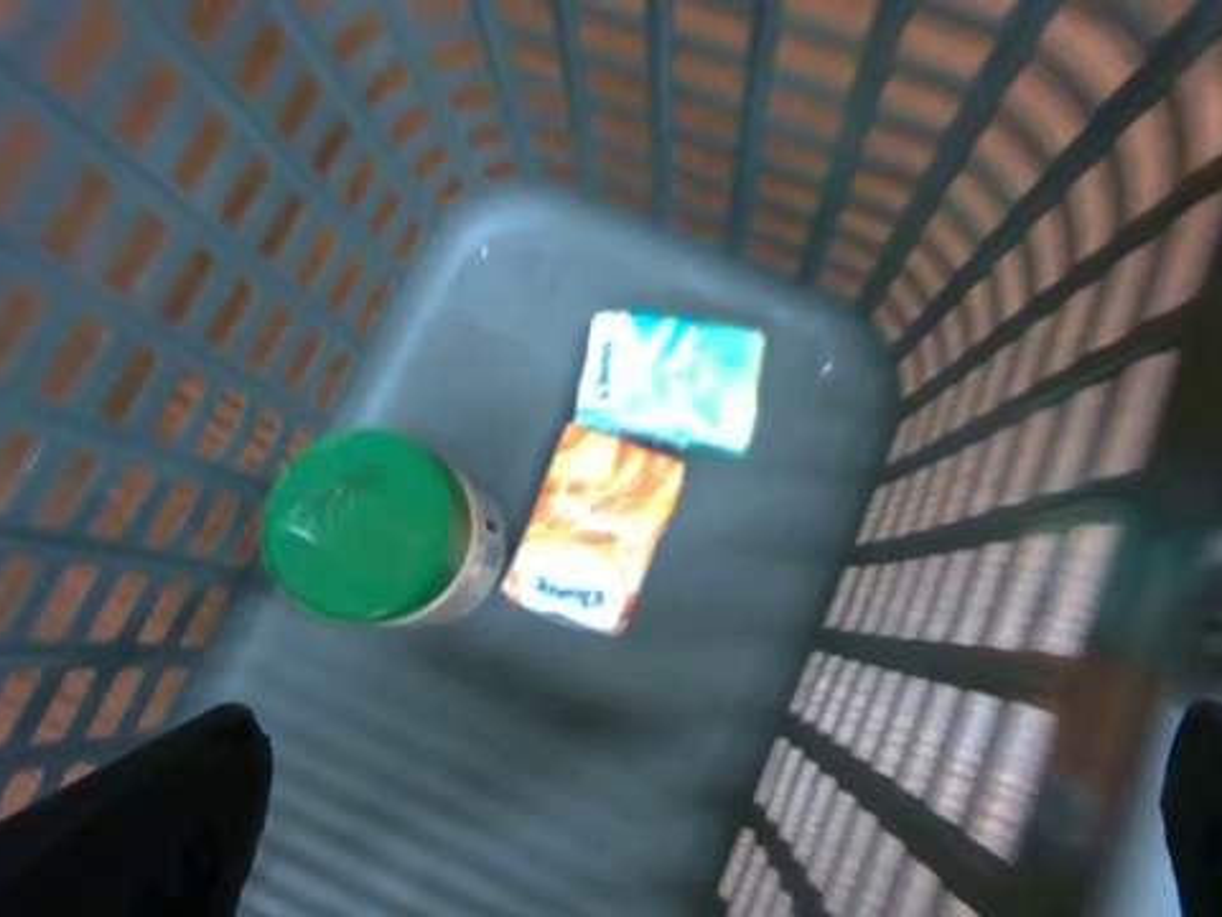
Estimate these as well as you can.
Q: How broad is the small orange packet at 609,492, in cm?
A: ~5.1 centimetres
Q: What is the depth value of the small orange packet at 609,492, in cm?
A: ~34.4 centimetres
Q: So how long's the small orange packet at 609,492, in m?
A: ~0.079 metres
